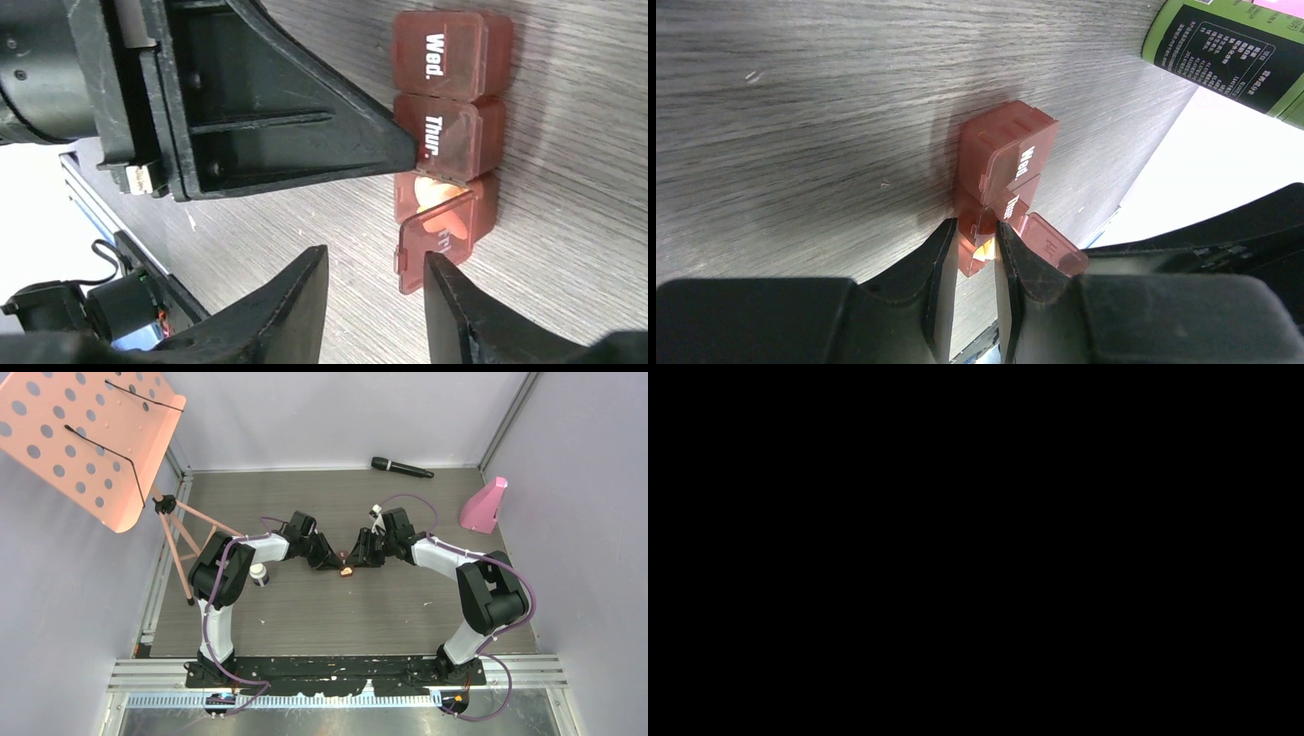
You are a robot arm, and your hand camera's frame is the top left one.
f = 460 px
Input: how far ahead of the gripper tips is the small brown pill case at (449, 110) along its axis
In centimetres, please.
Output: Approximately 4.4 centimetres.
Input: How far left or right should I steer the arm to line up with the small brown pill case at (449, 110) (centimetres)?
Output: I'd say 2.6 centimetres right.
